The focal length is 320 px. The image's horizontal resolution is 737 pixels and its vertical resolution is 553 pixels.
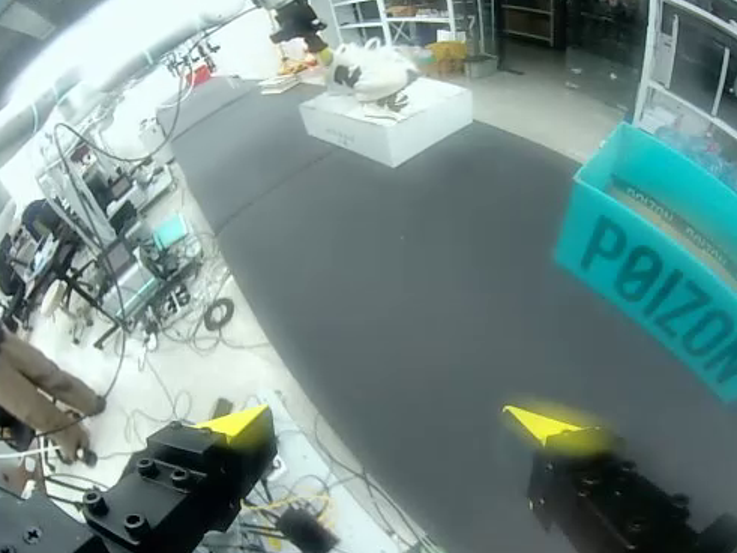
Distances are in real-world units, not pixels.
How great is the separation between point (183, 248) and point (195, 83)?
99.47 inches

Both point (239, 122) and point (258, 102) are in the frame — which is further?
point (258, 102)

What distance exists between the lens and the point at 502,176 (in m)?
0.574

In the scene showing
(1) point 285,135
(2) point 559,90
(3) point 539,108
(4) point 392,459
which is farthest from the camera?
(2) point 559,90

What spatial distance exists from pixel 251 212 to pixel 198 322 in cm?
117.1

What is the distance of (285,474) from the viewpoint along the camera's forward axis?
35.42 inches

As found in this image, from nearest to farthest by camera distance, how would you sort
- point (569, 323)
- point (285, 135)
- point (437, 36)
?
point (569, 323) < point (285, 135) < point (437, 36)

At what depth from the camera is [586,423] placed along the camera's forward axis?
11.22 inches

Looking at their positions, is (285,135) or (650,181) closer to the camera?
(650,181)

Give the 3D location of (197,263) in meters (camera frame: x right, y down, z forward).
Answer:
(-1.097, -0.095, 1.825)

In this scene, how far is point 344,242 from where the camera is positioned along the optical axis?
1.812ft

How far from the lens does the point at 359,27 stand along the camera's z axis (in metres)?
3.988

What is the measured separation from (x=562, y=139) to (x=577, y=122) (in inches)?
17.22

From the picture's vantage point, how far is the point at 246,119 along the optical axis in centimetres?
116.3

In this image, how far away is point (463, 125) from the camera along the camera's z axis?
72.0 cm

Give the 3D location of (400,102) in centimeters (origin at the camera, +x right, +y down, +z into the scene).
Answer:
(7.5, -45.9, 74.6)

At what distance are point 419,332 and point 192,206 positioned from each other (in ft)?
8.469

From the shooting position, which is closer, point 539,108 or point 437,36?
point 539,108

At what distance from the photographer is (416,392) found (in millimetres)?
368

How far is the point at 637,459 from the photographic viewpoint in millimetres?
229

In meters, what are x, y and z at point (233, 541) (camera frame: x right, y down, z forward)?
(-0.492, 0.894, 0.731)

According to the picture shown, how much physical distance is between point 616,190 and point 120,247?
2348mm

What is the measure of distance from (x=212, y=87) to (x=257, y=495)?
9.632ft
